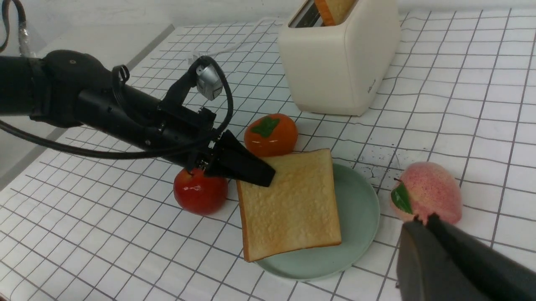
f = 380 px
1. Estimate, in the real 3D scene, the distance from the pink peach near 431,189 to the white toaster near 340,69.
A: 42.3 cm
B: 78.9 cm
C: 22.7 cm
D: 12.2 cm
C
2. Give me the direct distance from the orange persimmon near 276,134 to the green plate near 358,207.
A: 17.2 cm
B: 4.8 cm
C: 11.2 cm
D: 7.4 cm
A
